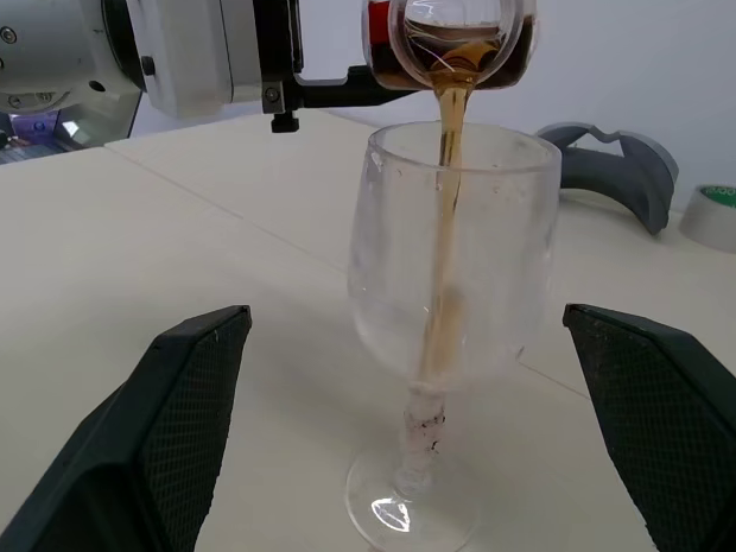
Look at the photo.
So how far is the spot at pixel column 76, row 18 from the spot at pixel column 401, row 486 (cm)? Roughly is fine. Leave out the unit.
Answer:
24
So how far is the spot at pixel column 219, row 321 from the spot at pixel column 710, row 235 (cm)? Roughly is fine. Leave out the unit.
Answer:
53
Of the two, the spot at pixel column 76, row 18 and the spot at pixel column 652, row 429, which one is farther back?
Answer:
spot at pixel column 76, row 18
